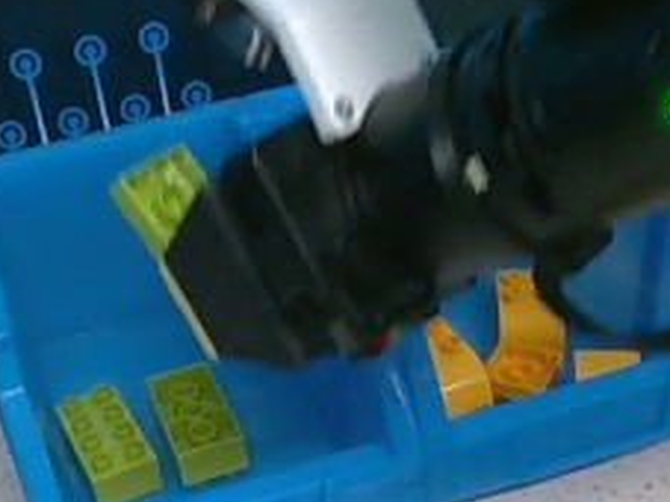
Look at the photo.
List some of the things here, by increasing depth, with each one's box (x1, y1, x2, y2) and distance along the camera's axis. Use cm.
- orange toy brick: [573, 348, 640, 381]; 52.1 cm
- orange toy brick: [487, 343, 561, 402]; 55.8 cm

